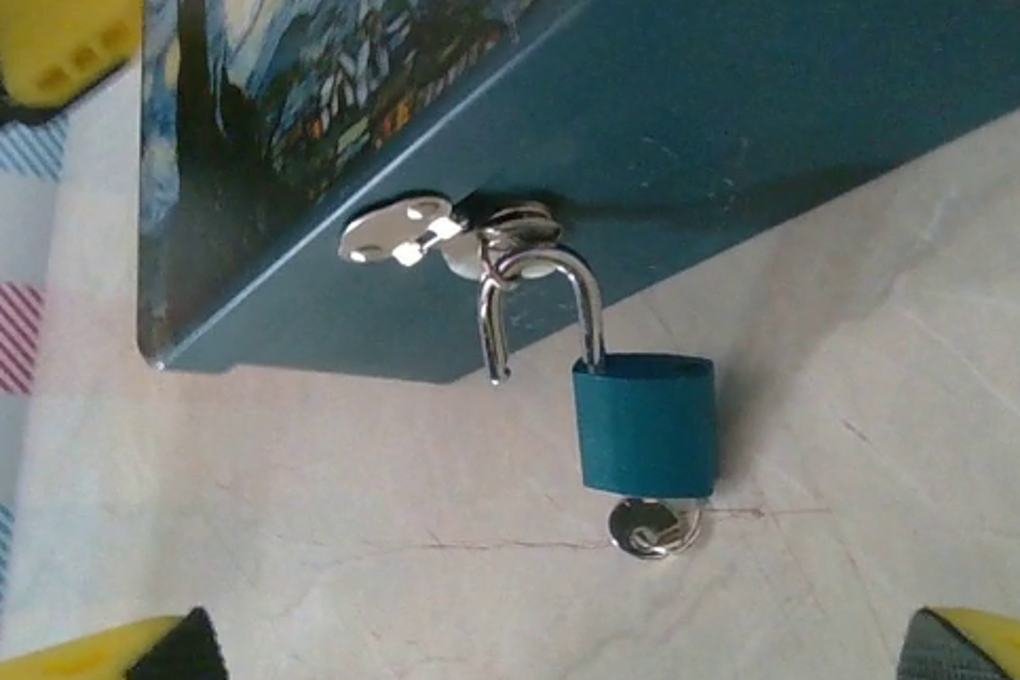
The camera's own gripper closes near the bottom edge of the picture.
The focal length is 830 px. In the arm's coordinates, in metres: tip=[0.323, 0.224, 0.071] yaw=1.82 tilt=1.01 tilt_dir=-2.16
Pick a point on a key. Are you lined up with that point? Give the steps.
Key: at (651, 529)
Where the gripper would land if lowered vertically: (833, 615)
Gap right in the picture ≈ -0.033 m
Gap up in the picture ≈ 0.013 m
Picture right, in the arm's axes = (cos(yaw), sin(yaw)) = (cos(1.82), sin(1.82)) = (-0.247, 0.969)
Picture up, in the arm's axes = (-sin(yaw), cos(yaw)) = (-0.969, -0.247)
Move = gap right × picture right + gap up × picture up = -0.033 × (-0.247, 0.969) + 0.013 × (-0.969, -0.247) = (-0.004, -0.035) m
New position = tip + move = (0.323, 0.224) + (-0.004, -0.035) = (0.319, 0.189) m
Distance to move = √((-0.004)² + (-0.035)²) = 0.035 m
Lined up (within 0.02 m)? 0.035 ≥ 0.02, so no
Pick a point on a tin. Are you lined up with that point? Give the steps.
Tin: at (723, 66)
Where the gripper would land if lowered vertically: (833, 615)
Gap right in the picture ≈ 0.019 m (measured in the arm's xy plane; from this camera angle, the point appears left of the landing spot)
Gap up in the picture ≈ 0.068 m
Picture right, in the arm's axes = (cos(yaw), sin(yaw)) = (cos(1.82), sin(1.82)) = (-0.247, 0.969)
Picture up, in the arm's axes = (-sin(yaw), cos(yaw)) = (-0.969, -0.247)
Move = gap right × picture right + gap up × picture up = 0.019 × (-0.247, 0.969) + 0.068 × (-0.969, -0.247) = (-0.071, 0.002) m
New position = tip + move = (0.323, 0.224) + (-0.071, 0.002) = (0.252, 0.226) m
Distance to move = √((-0.071)² + 0.002²) = 0.071 m
Lined up (within 0.02 m)? 0.071 ≥ 0.02, so no
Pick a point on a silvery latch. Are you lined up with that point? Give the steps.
Silvery latch: at (406, 231)
Where the gripper would land if lowered vertically: (833, 615)
Gap right in the picture ≈ -0.027 m
Gap up in the picture ≈ 0.056 m
Picture right, in the arm's axes = (cos(yaw), sin(yaw)) = (cos(1.82), sin(1.82)) = (-0.247, 0.969)
Picture up, in the arm's axes = (-sin(yaw), cos(yaw)) = (-0.969, -0.247)
Move = gap right × picture right + gap up × picture up = -0.027 × (-0.247, 0.969) + 0.056 × (-0.969, -0.247) = (-0.048, -0.040) m
New position = tip + move = (0.323, 0.224) + (-0.048, -0.040) = (0.275, 0.184) m
Distance to move = √((-0.048)² + (-0.040)²) = 0.062 m
Lined up (within 0.02 m)? 0.062 ≥ 0.02, so no
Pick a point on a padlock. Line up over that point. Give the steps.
Padlock: at (645, 429)
Where the gripper would land if lowered vertically: (833, 615)
Gap right in the picture ≈ -0.018 m
Gap up in the picture ≈ 0.029 m
Picture right, in the arm's axes = (cos(yaw), sin(yaw)) = (cos(1.82), sin(1.82)) = (-0.247, 0.969)
Picture up, in the arm's axes = (-sin(yaw), cos(yaw)) = (-0.969, -0.247)
Move = gap right × picture right + gap up × picture up = -0.018 × (-0.247, 0.969) + 0.029 × (-0.969, -0.247) = (-0.024, -0.025) m
New position = tip + move = (0.323, 0.224) + (-0.024, -0.025) = (0.299, 0.199) m
Distance to move = √((-0.024)² + (-0.025)²) = 0.035 m
Lined up before moving (within 0.02 m)? 0.035 ≥ 0.02, so no
